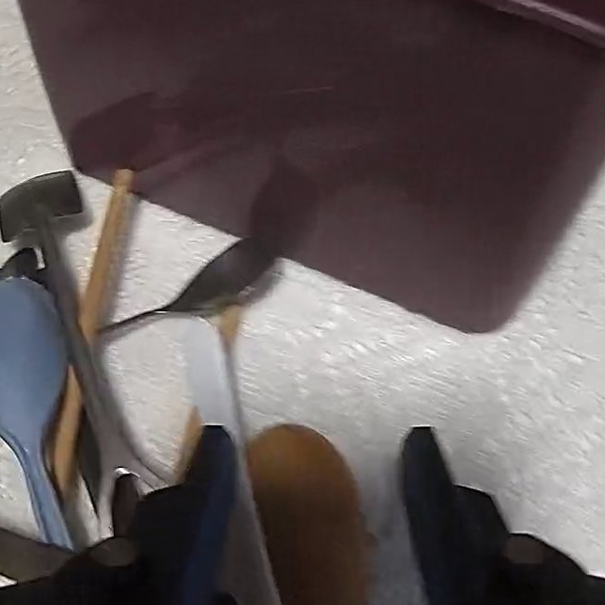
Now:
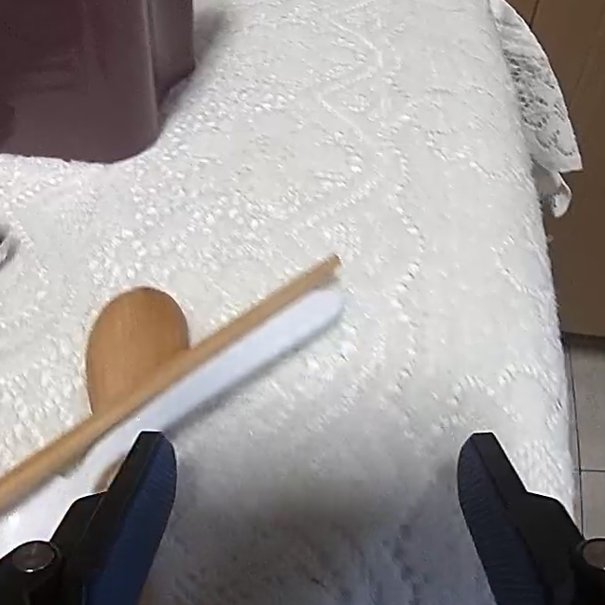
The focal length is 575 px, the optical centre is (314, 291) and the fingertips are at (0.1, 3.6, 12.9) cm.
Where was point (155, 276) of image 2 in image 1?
[530, 516]
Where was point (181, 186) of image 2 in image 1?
[553, 392]
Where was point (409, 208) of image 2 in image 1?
out of view
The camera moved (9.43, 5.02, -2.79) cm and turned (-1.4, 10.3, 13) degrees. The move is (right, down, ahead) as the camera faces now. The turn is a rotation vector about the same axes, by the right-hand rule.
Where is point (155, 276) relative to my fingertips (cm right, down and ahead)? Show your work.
In image 1: (530, 516)
Lens distortion: too large to triangulate
Estimated depth ≈ 17.7 cm
Right of the camera = (x − centre x) × depth / focal length = (155 − 314) × 17.7 / 575 = -4.9 cm
Down from the camera = (y − centre y) × depth / focal length = (276 − 291) × 17.7 / 575 = -0.5 cm
Offset = (right, down, depth) − fingertips = (-4.9, -0.5, 17.7) − (0.1, 3.6, 12.9) = (-5.0, -4.1, 4.8) cm
Between the fingers? no
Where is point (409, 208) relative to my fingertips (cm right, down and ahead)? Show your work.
In image 1: out of view, so can't triangulate
Estimated depth ≈ 19.9 cm
Right of the camera = (x − centre x) × depth / focal length = (409 − 314) × 19.9 / 575 = 3.3 cm
Down from the camera = (y − centre y) × depth / focal length = (208 − 291) × 19.9 / 575 = -2.9 cm
Offset = (right, down, depth) − fingertips = (3.3, -2.9, 19.9) − (0.1, 3.6, 12.9) = (3.2, -6.5, 7.0) cm
Between the fingers? no
